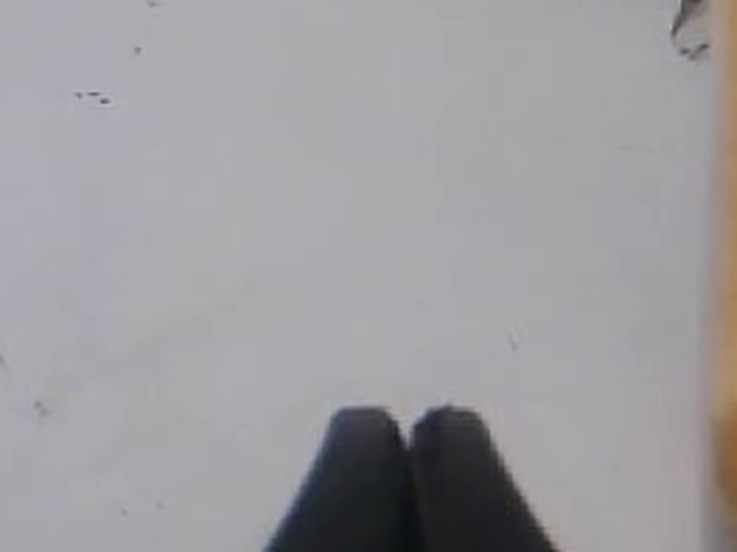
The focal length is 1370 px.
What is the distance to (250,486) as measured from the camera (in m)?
0.252

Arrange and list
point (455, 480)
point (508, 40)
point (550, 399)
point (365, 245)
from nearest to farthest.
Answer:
point (455, 480)
point (550, 399)
point (365, 245)
point (508, 40)

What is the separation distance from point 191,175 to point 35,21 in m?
0.071

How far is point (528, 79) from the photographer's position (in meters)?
0.296

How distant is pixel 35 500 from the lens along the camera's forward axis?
0.259m

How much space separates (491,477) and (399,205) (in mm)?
181

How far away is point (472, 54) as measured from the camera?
0.997 ft

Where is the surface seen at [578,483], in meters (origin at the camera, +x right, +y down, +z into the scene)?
(0.036, 0.035, 0.241)

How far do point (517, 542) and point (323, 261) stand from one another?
185 millimetres

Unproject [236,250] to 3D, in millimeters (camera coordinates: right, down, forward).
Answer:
(-27, -5, 283)

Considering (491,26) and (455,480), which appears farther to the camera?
(491,26)

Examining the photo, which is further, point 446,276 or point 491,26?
point 491,26

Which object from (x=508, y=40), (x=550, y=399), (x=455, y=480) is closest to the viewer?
(x=455, y=480)

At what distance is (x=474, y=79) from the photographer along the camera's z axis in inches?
11.78

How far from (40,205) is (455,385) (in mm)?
104

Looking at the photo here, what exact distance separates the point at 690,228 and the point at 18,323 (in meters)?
0.135

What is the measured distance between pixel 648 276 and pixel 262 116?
94mm

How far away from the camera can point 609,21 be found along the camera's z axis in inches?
11.88

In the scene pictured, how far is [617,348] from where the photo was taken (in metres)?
0.254

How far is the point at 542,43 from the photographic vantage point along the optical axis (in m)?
0.302

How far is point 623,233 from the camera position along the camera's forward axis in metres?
0.268

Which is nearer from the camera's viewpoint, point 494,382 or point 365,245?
point 494,382

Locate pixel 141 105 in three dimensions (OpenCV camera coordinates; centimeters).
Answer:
(-5.2, -3.9, 31.3)
